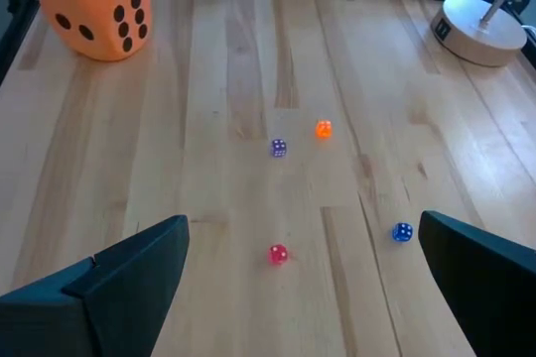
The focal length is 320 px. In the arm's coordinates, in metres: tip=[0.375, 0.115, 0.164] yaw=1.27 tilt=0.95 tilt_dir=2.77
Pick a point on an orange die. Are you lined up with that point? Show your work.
Orange die: at (102, 26)
Going straight down, the gripper lands at: (272, 321)
Error right in the image ≈ -0.189 m
Error up in the image ≈ 0.268 m
Image right, in the arm's axes = (cos(yaw), sin(yaw)) = (cos(1.27), sin(1.27)) = (0.296, 0.955)
Image up, in the arm's axes = (-sin(yaw), cos(yaw)) = (-0.955, 0.296)
Move = error right × image right + error up × image up = -0.189 × (0.296, 0.955) + 0.268 × (-0.955, 0.296) = (-0.312, -0.101) m
Target = tip + move = (0.375, 0.115) + (-0.312, -0.101) = (0.063, 0.014) m
Distance to move = √((-0.312)² + (-0.101)²) = 0.328 m
Lined up (within 0.02 m)? 0.328 ≥ 0.02, so no
